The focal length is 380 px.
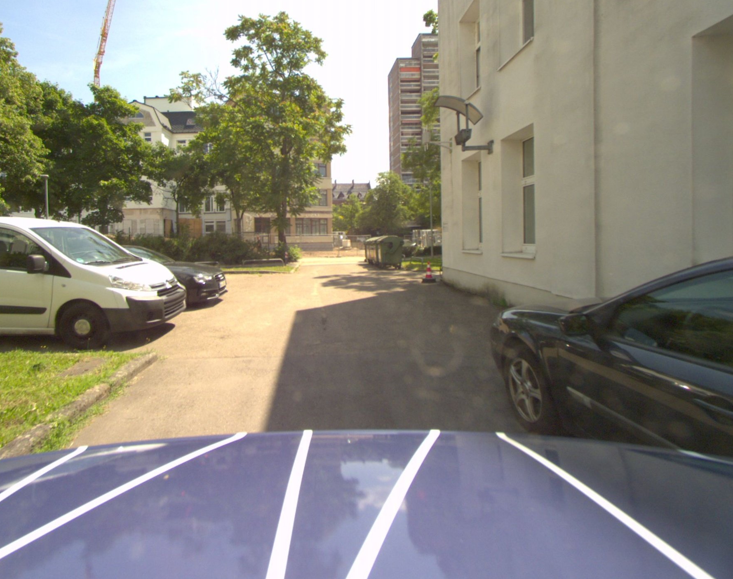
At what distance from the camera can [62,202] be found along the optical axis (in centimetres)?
1803

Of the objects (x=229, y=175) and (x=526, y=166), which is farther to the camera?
(x=229, y=175)

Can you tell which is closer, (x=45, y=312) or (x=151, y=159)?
(x=45, y=312)

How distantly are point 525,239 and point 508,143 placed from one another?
1877 mm

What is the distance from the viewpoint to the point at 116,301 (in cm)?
460

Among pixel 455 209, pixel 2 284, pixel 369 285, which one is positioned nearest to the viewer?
pixel 2 284

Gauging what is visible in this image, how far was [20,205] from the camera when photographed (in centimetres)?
1723

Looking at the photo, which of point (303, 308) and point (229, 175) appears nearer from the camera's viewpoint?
point (303, 308)

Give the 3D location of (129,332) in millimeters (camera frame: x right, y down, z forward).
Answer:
(-3209, 593, 4711)

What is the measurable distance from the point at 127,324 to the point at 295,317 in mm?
3414

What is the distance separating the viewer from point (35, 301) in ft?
14.5

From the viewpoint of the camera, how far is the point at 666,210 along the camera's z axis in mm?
4396

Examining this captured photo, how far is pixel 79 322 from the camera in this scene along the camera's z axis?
4.57 metres

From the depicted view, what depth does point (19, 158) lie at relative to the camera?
1484cm

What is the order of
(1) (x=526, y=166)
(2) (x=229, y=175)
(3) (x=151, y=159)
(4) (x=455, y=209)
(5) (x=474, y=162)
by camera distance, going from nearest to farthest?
(1) (x=526, y=166) < (5) (x=474, y=162) < (4) (x=455, y=209) < (3) (x=151, y=159) < (2) (x=229, y=175)

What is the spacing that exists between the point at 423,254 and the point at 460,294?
716 inches

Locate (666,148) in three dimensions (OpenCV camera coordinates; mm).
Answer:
(3048, -1496, 4289)

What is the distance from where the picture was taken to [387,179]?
6230 cm

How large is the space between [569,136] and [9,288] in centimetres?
792

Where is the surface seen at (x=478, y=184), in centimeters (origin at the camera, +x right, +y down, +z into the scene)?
(268, -262, 959)

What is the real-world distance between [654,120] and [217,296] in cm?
755

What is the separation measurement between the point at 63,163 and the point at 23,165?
282 centimetres

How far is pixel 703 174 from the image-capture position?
402cm
